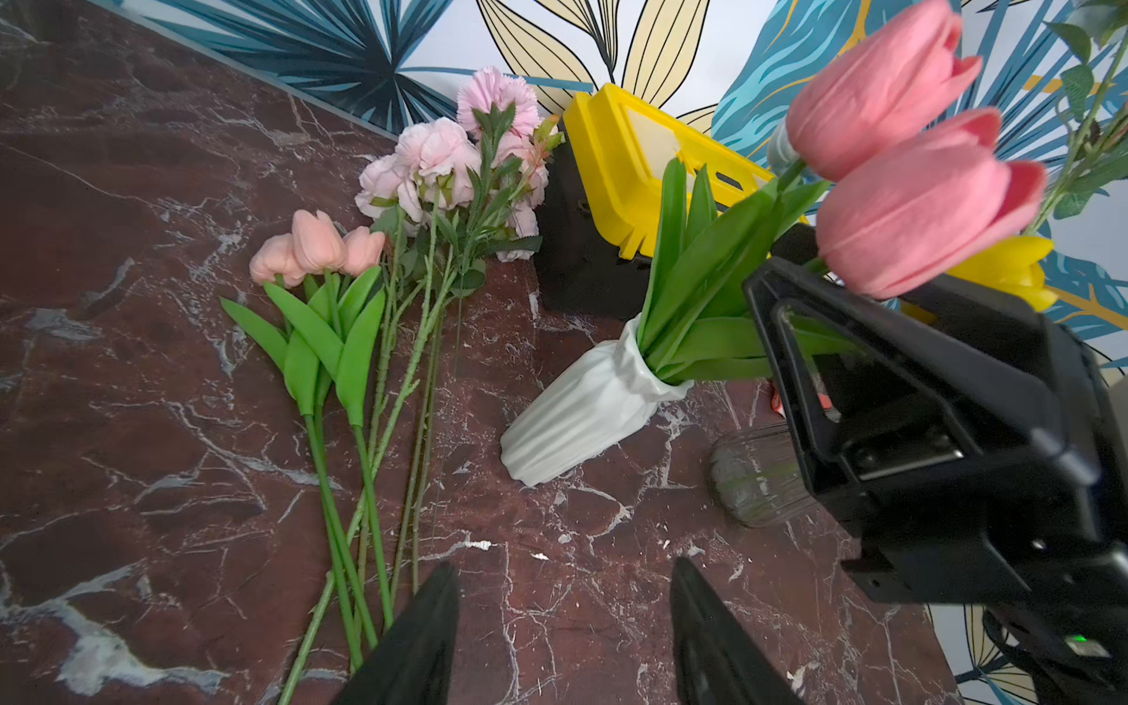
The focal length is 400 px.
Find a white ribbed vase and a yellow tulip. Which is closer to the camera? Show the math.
White ribbed vase: pixel (586, 409), depth ≈ 24.8 cm
Yellow tulip: pixel (1006, 268), depth ≈ 14.3 cm
Depths: 14.3 < 24.8
Closer: yellow tulip
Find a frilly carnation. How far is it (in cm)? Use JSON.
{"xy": [493, 98], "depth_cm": 36.2}
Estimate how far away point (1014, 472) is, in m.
0.100
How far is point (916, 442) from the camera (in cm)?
11.9
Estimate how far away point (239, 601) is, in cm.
22.9
